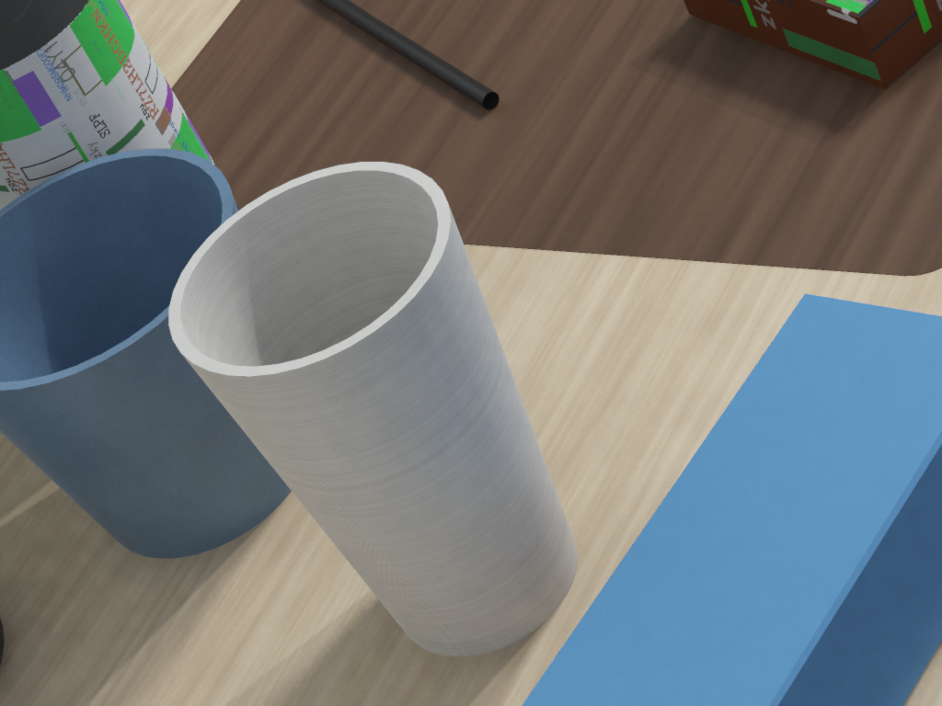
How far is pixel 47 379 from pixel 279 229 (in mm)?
76

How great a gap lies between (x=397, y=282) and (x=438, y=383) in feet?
0.176

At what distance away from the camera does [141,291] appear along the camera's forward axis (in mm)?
723

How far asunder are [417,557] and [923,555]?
0.118 meters

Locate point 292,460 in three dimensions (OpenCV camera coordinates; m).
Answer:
(-0.040, 0.024, 0.582)

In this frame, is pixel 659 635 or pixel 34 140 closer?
pixel 659 635

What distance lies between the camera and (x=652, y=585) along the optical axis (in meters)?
0.564

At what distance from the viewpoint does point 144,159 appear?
0.698 m

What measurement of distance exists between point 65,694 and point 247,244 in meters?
0.146

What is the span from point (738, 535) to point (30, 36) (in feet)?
0.813

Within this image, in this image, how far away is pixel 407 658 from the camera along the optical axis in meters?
0.638

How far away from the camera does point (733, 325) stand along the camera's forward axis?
2.236 feet

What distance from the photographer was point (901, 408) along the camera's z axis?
1.883 ft

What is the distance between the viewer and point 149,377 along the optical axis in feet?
2.118

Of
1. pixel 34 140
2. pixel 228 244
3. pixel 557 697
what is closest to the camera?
pixel 557 697

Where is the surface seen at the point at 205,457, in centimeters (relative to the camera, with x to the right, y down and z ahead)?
(-6.9, 2.7, 67.2)

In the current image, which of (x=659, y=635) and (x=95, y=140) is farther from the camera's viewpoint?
(x=95, y=140)

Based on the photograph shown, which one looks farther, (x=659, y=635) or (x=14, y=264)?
(x=14, y=264)

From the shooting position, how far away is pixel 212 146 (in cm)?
84.2

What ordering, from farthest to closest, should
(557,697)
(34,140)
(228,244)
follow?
(34,140) → (228,244) → (557,697)

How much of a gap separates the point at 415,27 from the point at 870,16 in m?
0.186

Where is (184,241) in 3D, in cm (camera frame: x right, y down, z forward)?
(-7.9, -3.1, 71.0)

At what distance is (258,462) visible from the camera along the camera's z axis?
0.686 metres
